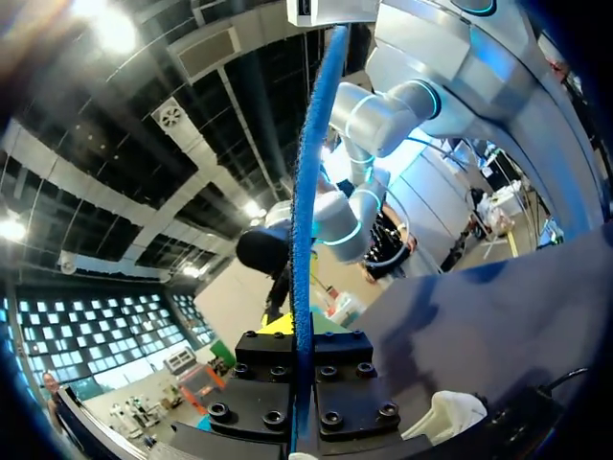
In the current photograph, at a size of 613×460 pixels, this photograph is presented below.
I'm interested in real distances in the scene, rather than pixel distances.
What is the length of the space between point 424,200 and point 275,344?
2.672 m

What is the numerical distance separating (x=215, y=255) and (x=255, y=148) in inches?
183.74

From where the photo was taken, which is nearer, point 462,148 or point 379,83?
point 379,83

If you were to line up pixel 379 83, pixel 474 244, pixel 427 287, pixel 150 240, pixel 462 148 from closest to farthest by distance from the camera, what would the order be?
pixel 379 83
pixel 427 287
pixel 474 244
pixel 462 148
pixel 150 240

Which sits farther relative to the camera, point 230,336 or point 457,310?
point 230,336

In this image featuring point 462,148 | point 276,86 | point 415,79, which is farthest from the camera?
point 276,86

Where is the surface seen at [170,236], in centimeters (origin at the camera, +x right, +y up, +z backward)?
(-478.6, -4.9, -606.6)

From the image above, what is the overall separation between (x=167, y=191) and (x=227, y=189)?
216.1 cm

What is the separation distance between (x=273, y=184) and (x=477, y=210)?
7253 millimetres

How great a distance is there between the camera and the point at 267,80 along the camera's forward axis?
14.346 feet

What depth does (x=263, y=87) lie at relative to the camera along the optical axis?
4304mm

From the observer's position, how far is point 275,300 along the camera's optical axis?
0.977ft

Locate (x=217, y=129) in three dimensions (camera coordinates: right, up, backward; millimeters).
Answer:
(-2449, 2962, -4795)

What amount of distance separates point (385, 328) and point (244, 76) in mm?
5939

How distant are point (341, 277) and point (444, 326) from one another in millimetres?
1762

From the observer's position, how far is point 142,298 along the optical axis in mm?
6137

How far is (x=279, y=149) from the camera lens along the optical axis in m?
6.670

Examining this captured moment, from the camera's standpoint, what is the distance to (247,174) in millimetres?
6828

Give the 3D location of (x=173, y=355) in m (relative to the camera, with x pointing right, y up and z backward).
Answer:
(-2.189, -2.011, -2.418)

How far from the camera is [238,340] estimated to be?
2.180m

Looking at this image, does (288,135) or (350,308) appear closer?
(350,308)

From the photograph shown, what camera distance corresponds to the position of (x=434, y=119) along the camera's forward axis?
1.427 feet

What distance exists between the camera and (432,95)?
0.360 meters
